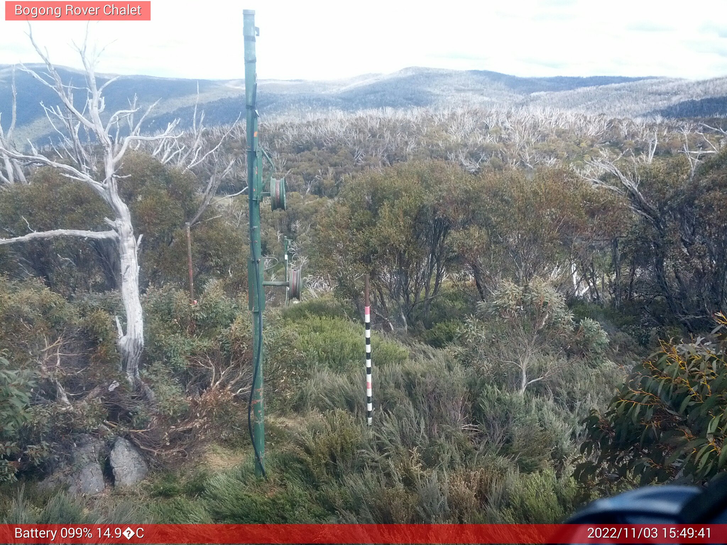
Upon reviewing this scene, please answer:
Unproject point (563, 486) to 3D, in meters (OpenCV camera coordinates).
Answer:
(1.43, 1.54, 4.11)

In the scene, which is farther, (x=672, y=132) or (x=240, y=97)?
(x=240, y=97)

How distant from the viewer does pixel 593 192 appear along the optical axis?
38.2ft

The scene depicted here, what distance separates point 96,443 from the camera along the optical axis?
19.5 feet

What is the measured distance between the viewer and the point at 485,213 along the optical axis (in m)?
11.6

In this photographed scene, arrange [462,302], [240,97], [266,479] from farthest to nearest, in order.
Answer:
1. [240,97]
2. [462,302]
3. [266,479]

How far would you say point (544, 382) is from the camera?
704 cm

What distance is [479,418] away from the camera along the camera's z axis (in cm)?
604

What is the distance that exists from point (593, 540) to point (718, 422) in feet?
6.46

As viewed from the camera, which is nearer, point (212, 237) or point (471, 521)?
point (471, 521)

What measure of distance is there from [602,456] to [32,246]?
1023cm

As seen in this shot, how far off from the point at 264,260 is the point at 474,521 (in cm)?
294

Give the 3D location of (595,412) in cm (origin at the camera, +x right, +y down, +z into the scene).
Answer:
(140, 85, 347)

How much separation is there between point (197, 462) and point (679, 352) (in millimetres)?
4942

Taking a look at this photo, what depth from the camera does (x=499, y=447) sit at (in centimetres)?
523

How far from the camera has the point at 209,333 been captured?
7539 millimetres

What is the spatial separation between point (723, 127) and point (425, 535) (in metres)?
31.9

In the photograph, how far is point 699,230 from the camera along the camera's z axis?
10.9 m

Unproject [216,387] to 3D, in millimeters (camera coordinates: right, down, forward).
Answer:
(-1753, 1369, 6805)

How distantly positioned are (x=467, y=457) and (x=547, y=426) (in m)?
1.09

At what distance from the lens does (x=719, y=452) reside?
8.47ft

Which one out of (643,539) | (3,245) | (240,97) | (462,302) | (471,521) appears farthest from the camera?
(240,97)

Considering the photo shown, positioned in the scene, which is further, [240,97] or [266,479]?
[240,97]
